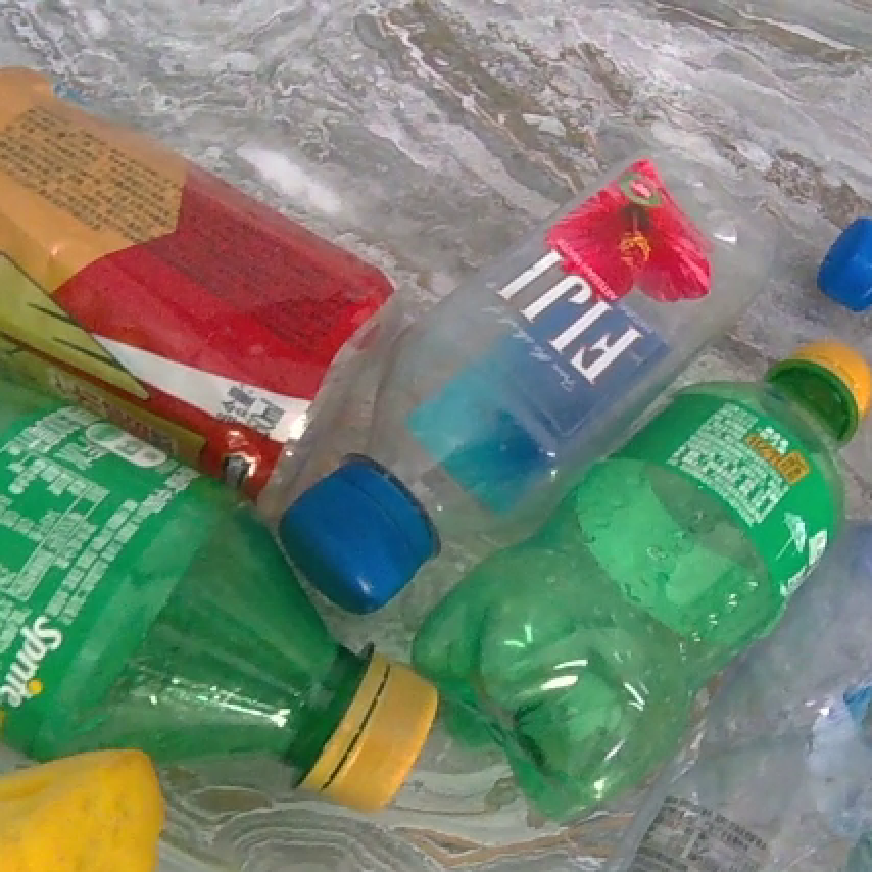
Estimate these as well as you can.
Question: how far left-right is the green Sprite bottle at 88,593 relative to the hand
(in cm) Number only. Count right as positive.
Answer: -7.6

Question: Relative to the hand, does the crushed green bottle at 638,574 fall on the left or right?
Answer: right

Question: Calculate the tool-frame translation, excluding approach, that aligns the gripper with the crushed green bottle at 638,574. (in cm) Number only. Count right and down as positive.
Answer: 1.8, 2.1

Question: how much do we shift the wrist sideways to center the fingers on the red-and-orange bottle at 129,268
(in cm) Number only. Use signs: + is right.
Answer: -8.3

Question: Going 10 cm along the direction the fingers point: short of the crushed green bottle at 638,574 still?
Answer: no

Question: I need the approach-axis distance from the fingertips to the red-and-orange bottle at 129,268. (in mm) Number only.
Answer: 88

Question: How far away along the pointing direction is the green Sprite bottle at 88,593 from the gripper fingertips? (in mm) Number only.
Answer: 40

